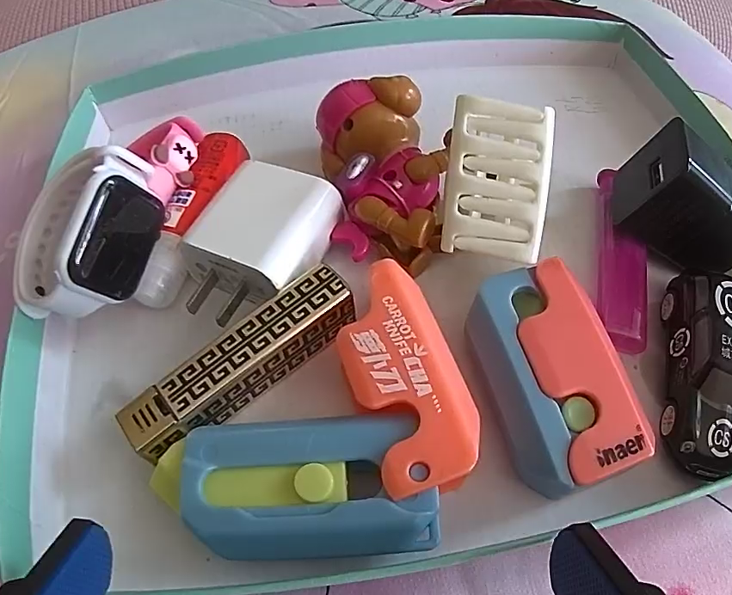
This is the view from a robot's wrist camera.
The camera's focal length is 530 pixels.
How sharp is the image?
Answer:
The image is a little soft and grainy, but the objects are still easy to make out.
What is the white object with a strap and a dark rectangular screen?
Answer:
A smartwatch
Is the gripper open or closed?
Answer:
The gripper is open, with its two fingers spread wide apart.
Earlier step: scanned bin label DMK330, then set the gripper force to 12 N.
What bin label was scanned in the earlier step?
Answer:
The scanned bin label was DMK330.
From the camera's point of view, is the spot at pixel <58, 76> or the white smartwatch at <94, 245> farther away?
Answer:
spot at pixel <58, 76>
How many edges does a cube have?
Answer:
A cube has twelve edges.
